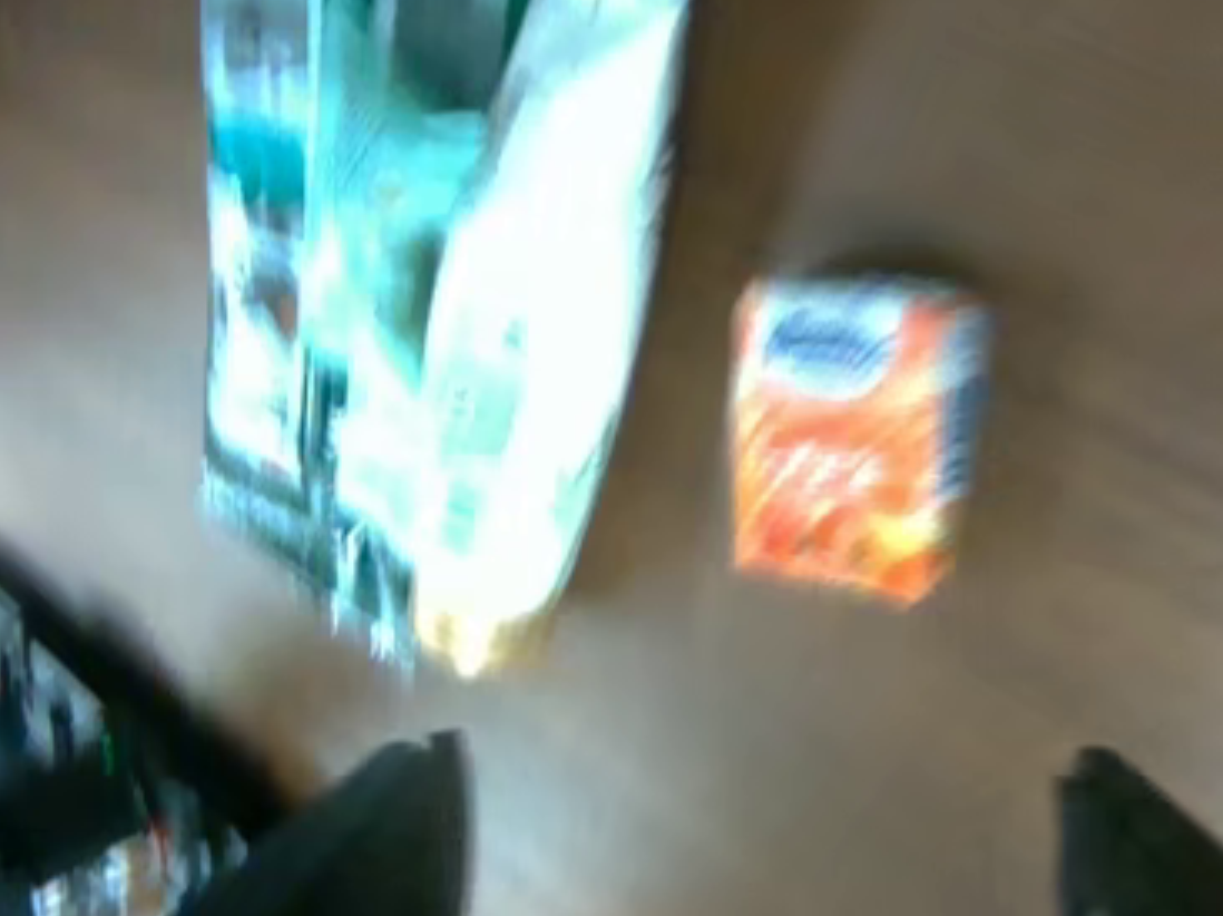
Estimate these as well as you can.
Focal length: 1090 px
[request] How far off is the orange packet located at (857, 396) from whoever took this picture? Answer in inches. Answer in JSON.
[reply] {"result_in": 10.2}
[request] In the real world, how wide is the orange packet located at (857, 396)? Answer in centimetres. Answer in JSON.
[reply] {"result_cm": 5.9}
